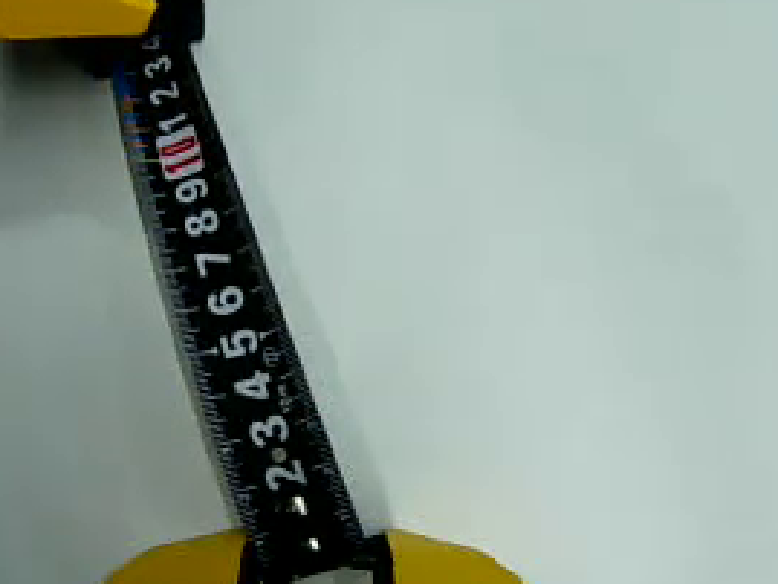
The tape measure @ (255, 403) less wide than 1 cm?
No
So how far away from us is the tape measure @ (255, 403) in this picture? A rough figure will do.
I'd estimate 11 cm.
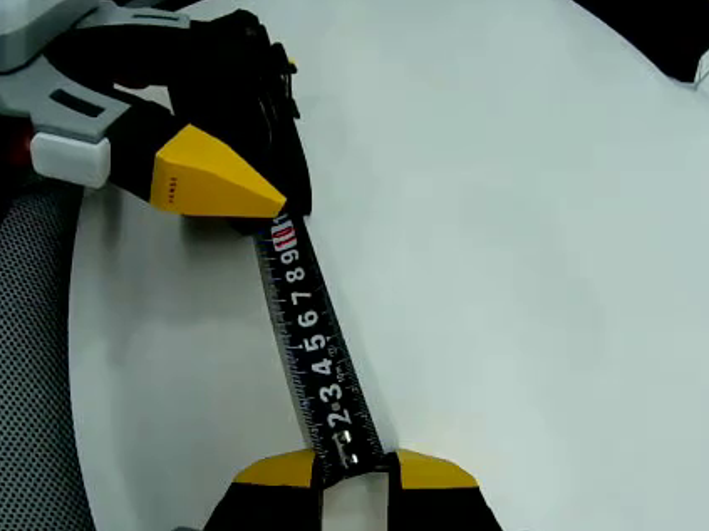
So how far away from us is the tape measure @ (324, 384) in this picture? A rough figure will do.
I'd estimate 11 cm.
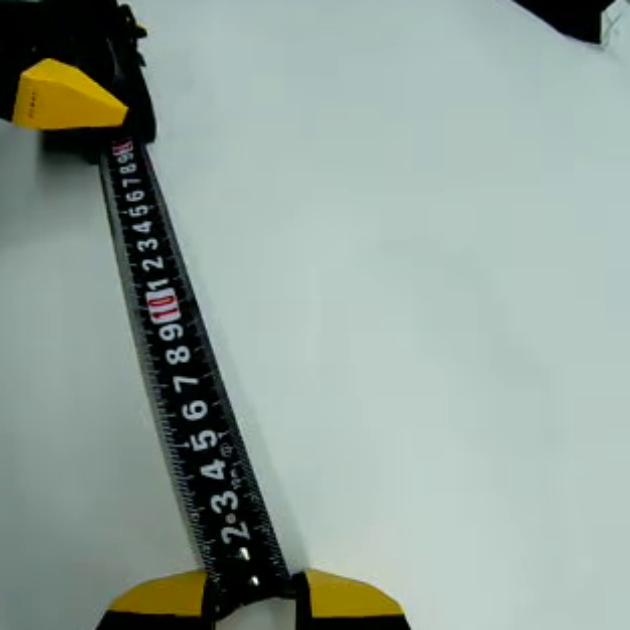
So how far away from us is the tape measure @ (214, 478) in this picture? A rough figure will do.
I'd estimate 11 cm.
